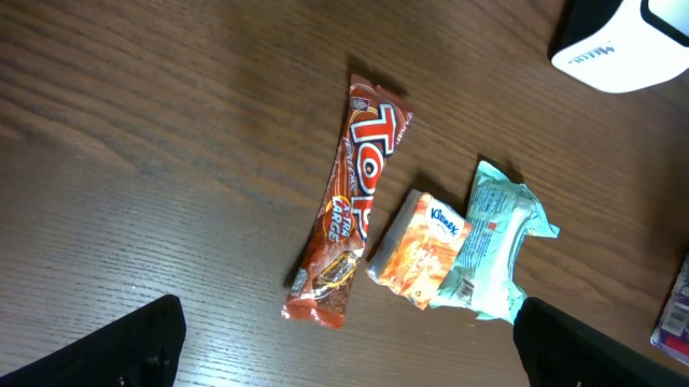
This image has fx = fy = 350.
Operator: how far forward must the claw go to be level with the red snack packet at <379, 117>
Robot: 15.5 cm
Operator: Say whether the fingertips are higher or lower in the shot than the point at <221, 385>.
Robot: higher
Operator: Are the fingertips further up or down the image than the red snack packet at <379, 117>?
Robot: down
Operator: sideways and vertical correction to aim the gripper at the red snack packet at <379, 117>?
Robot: right: 2.1 cm, up: 1.7 cm
